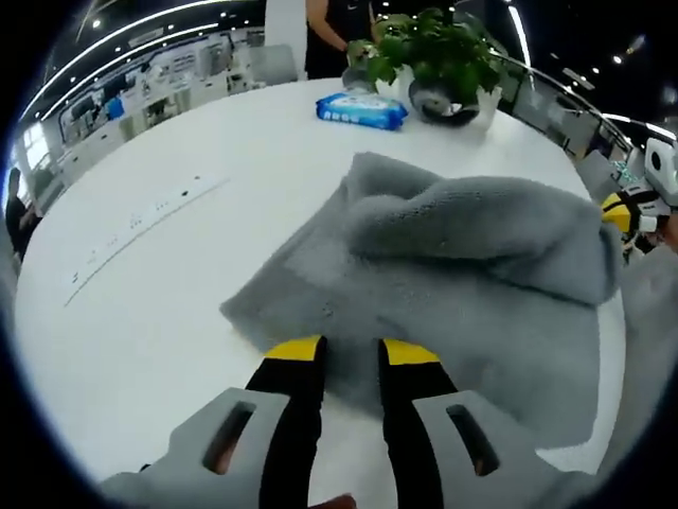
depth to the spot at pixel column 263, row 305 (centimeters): 13.3
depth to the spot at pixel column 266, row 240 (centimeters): 17.3
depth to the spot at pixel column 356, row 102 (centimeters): 37.0
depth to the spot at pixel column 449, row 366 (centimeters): 10.8
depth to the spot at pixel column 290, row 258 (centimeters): 15.5
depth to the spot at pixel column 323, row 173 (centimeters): 24.5
